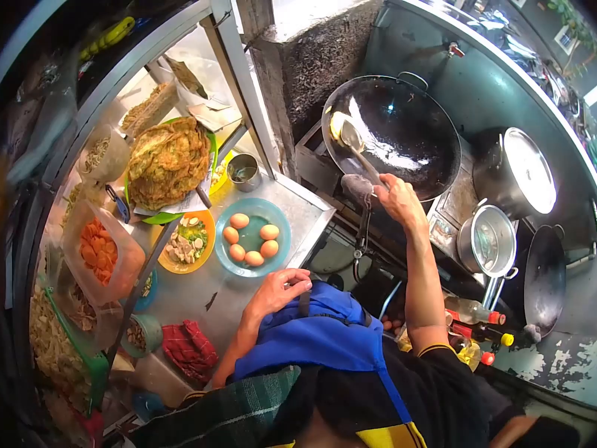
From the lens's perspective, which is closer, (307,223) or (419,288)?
(419,288)

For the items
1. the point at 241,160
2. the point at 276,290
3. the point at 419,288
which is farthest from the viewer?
the point at 241,160

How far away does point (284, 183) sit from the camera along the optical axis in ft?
2.253

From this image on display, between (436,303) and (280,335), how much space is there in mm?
282

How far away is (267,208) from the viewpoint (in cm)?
63.6

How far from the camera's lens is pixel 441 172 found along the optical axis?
643 mm

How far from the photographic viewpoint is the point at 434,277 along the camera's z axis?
1.121ft

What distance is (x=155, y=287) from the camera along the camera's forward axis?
60.2cm

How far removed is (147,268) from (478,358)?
0.836 m

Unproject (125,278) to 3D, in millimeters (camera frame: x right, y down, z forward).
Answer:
(-324, 98, 331)

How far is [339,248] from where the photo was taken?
1379mm

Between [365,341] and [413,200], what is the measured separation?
25.5cm

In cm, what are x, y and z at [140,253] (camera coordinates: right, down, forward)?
(-29.2, 5.2, 34.9)

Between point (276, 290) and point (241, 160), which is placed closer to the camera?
point (276, 290)

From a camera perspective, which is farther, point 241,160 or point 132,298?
point 241,160

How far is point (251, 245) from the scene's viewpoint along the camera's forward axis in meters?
0.632

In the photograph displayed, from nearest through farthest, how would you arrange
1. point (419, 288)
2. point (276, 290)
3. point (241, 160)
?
point (419, 288) → point (276, 290) → point (241, 160)

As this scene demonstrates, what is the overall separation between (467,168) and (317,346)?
2.778 feet

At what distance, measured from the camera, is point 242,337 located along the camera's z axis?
398 mm

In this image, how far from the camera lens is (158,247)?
0.379 m

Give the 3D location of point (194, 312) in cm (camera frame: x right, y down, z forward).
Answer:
(-32.7, 27.3, 62.8)

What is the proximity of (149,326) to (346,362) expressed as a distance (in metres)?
0.633

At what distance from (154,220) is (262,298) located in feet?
0.836
